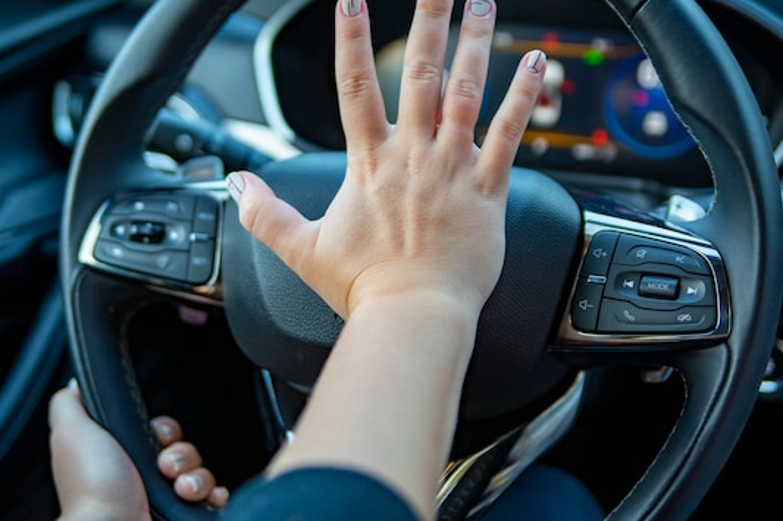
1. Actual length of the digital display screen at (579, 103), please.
26.5 cm
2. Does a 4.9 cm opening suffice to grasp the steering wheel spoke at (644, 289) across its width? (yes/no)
no
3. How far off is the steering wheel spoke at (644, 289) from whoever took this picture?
88.6 cm
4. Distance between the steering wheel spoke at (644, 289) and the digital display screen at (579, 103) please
42.2 cm
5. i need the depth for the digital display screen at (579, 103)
128.6 cm
